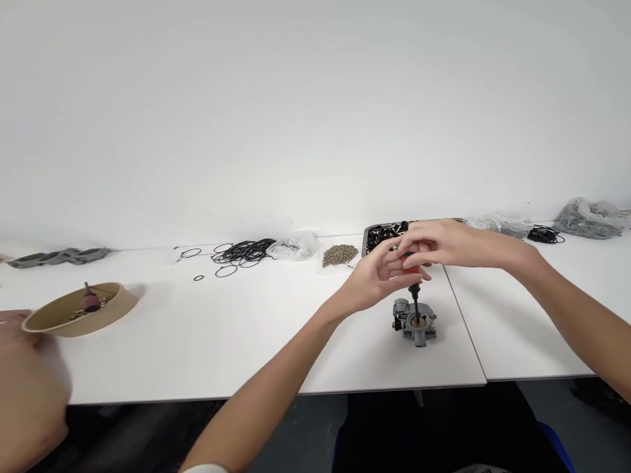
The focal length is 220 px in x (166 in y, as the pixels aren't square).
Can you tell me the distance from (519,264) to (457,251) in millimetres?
59

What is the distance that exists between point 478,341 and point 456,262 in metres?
0.264

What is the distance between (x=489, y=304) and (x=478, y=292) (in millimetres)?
39

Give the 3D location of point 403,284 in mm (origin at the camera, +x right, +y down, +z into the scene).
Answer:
(101, 74, 246)

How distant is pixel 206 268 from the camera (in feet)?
2.548

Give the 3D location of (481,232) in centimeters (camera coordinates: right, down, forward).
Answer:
(16.1, -0.5, 18.7)

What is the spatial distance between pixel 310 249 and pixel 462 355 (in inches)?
19.33

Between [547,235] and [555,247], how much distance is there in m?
0.047

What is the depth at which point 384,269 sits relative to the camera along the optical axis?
0.290 metres

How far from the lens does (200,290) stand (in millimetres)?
703

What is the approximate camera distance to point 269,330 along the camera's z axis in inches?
23.26

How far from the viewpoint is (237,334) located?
24.21 inches

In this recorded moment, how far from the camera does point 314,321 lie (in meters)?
0.277

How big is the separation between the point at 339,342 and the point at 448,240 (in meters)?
0.331

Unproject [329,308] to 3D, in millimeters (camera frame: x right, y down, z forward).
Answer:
(18, 111, 271)

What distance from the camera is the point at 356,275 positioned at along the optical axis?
0.267 meters

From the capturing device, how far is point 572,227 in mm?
437

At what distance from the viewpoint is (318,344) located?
28.2 cm
